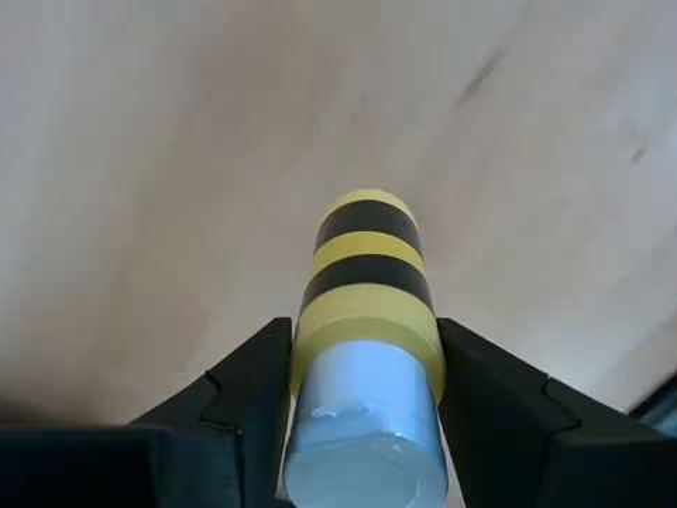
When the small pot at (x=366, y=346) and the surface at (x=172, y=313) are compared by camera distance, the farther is the surface at (x=172, y=313).
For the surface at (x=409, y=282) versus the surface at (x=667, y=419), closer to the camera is the surface at (x=409, y=282).
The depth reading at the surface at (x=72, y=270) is 21 centimeters.
